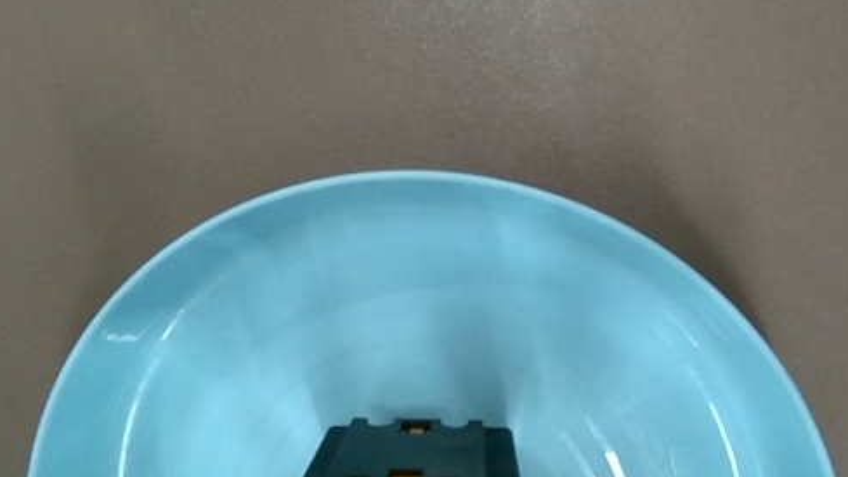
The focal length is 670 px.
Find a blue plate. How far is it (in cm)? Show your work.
Location: (378, 297)
Opposite edges: (69, 356), (812, 420)
Span in pixels = sqrt((812 - 69)^2 + (420 - 356)^2) = 746 px
True span ≈ 16.1 cm
Distance = focal length * true span / span in pixels = 670 * 16.1 / 746 = 14.5 cm
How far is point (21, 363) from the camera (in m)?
0.17
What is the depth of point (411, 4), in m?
0.15
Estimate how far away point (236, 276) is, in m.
0.15
